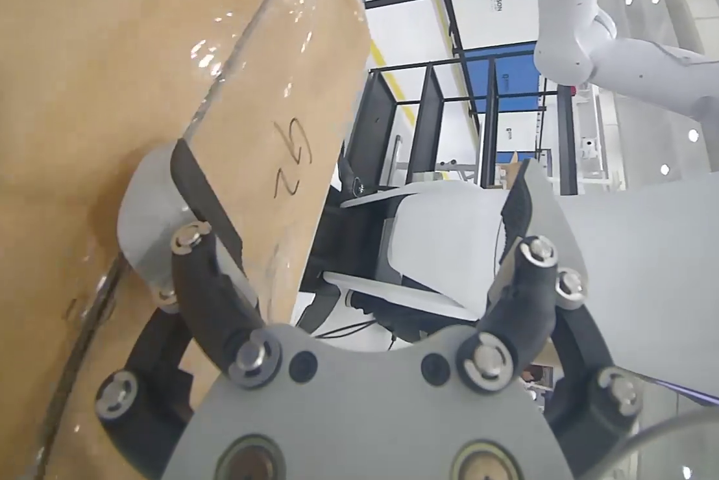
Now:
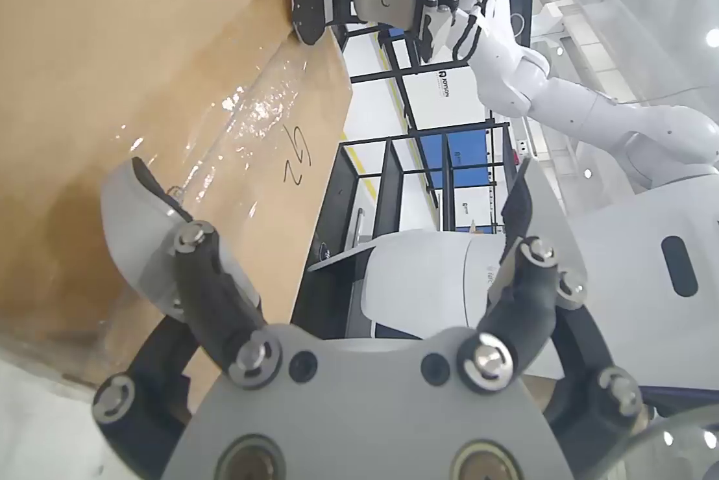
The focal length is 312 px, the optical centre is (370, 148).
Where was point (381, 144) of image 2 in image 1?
[421, 70]
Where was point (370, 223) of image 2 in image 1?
[407, 152]
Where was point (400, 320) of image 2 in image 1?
[427, 275]
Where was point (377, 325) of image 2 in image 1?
[404, 277]
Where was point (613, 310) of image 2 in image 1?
[666, 304]
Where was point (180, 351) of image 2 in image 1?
on the gripper
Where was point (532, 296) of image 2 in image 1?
on the gripper
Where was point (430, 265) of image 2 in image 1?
[462, 224]
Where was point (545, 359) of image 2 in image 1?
hidden
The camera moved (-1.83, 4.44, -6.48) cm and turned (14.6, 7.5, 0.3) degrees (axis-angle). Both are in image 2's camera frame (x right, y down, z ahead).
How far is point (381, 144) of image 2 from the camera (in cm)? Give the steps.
Same point in image 1: (421, 70)
Lens distortion: small
Corrected for the turn = (421, 70) rotated by (-14.6, -7.5, -0.3) degrees = (378, 151)
Disparity in y = 151 - 144 = 7 px, too small to triangulate
Estimated depth ≈ 281.4 cm
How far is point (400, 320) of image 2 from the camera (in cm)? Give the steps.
Same point in image 1: (427, 275)
Lens distortion: small
Corrected for the turn = (427, 275) rotated by (-14.6, -7.5, -0.3) degrees = (392, 377)
Disparity in y = 377 - 320 = 57 px
Pixels from centre = 377 - 148 = 229 px
Depth = (focal length * move down - pixels from centre * move ahead) / disparity = (312 * 4.44 - 229 * (-6.48)) / 57 = (1385.28 - (-1483.92)) / 57 = 2869.2 / 57 = 50.3 cm
